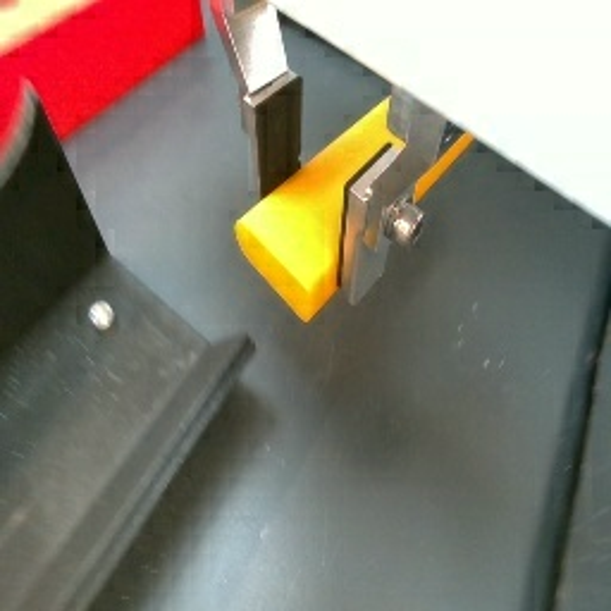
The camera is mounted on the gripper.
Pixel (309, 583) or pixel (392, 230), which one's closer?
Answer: pixel (392, 230)
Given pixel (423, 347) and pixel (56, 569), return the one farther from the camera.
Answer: pixel (423, 347)
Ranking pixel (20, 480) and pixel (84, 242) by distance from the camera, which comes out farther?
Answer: pixel (84, 242)
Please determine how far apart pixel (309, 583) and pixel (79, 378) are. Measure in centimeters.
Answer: 11.5
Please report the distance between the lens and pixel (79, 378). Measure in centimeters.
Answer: 16.1
